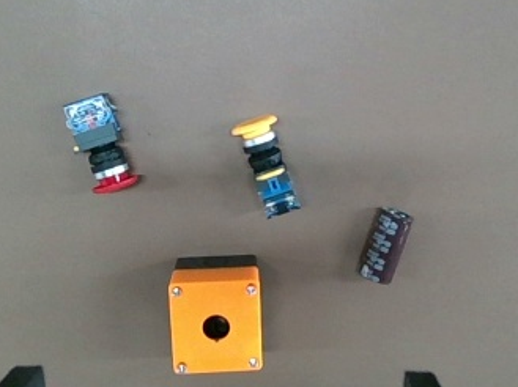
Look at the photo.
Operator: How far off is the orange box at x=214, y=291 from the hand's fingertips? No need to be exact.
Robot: Distance from the claw tips to the orange box is estimated at 323 millimetres.
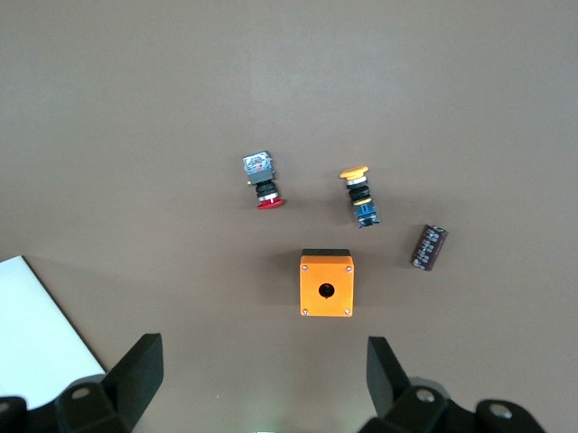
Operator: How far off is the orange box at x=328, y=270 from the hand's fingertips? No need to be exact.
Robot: Distance from the claw tips to the orange box is estimated at 313 millimetres.
